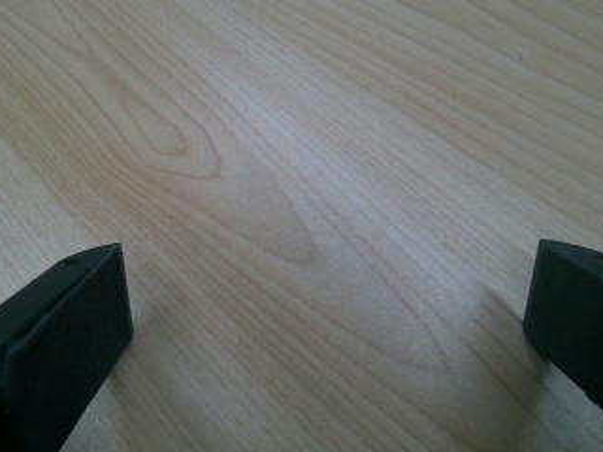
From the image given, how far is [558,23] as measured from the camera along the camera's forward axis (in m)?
0.15

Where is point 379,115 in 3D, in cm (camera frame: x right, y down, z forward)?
(2.4, -3.4, 12.9)

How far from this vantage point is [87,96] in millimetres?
129

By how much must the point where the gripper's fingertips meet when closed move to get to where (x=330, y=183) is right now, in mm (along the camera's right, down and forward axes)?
(3, -18, 4)

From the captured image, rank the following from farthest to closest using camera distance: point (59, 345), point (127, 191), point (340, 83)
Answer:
point (340, 83) > point (127, 191) > point (59, 345)

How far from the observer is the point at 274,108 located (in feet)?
0.42

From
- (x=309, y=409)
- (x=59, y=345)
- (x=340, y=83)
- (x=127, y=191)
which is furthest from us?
(x=340, y=83)

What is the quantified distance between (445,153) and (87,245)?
0.10m

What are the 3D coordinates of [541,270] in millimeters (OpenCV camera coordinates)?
(47, 9, 81)

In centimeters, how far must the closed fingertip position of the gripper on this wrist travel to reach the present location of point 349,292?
1.6

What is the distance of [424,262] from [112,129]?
0.326ft

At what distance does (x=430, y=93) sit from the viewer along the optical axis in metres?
0.13

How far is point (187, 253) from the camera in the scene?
0.11m

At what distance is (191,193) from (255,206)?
1.9cm

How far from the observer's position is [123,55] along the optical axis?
0.14 meters

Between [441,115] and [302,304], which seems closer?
[302,304]

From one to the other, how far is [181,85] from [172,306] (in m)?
0.07

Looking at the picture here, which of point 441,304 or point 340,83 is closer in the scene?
point 441,304

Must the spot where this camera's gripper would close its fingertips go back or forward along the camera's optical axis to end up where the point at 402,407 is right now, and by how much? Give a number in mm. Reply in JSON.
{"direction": "back", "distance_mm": 22}

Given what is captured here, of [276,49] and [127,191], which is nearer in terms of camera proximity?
[127,191]

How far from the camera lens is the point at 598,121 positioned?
13.1 cm

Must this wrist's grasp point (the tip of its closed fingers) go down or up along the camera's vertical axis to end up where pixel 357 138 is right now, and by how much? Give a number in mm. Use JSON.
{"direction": "up", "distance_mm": 33}

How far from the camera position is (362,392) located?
0.302ft

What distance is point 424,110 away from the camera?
13.0 cm

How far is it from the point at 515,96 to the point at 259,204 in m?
0.09

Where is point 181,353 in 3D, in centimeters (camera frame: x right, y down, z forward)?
(-2.8, 3.0, 9.4)

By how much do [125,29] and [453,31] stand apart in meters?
0.12
